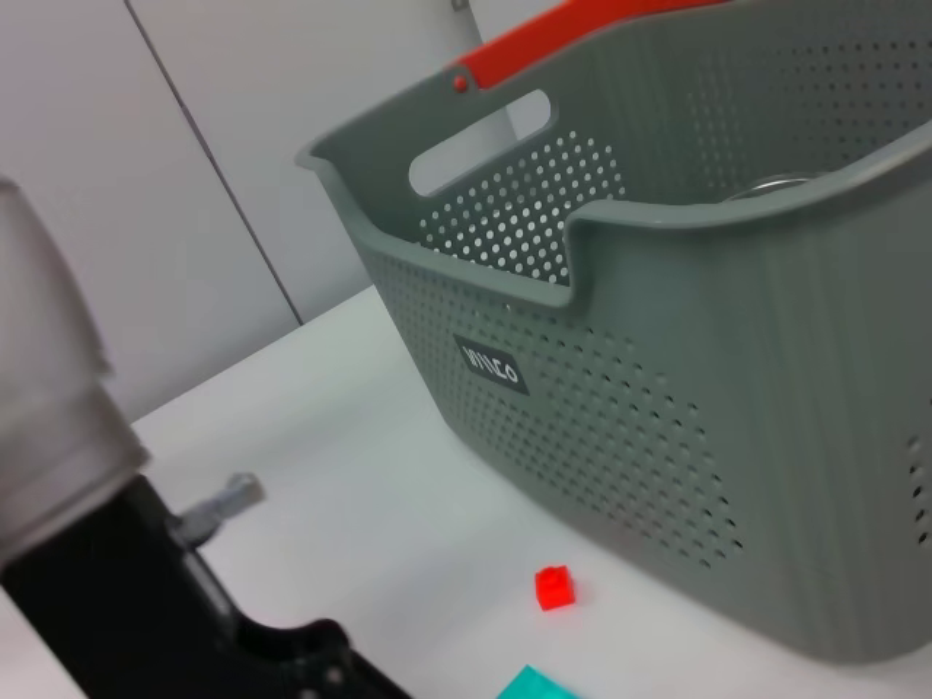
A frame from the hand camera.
The horizontal direction the block at [554, 587] must move in the image to reach the bin at [699, 379] is right.
versus the bin at [699, 379], the block at [554, 587] in camera depth: farther
Pushing the bin at [699, 379] to the red handle moves it, in depth from the camera, farther
